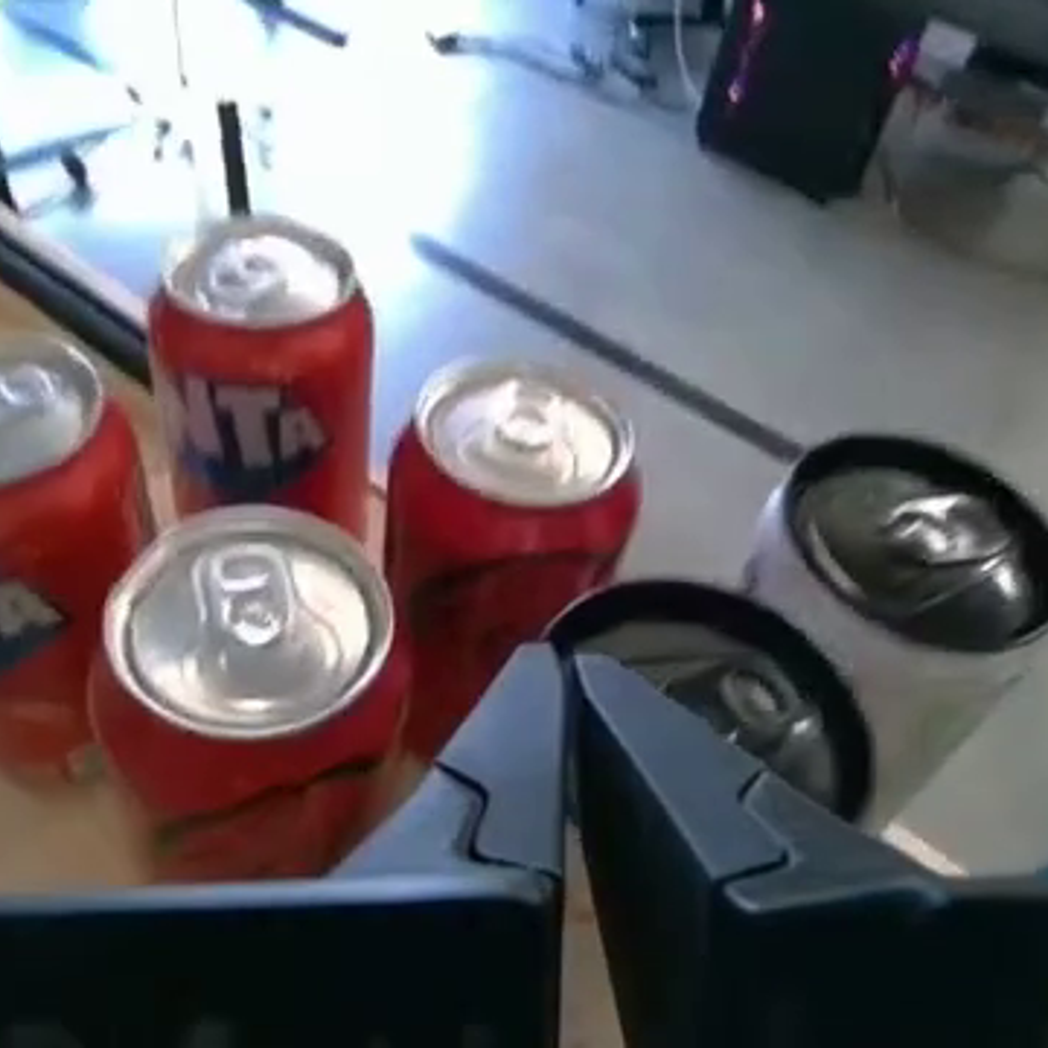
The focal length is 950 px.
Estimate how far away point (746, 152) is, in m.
2.819
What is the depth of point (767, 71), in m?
2.671
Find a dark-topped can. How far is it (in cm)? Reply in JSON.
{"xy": [903, 563], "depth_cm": 17.4}
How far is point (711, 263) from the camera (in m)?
2.406
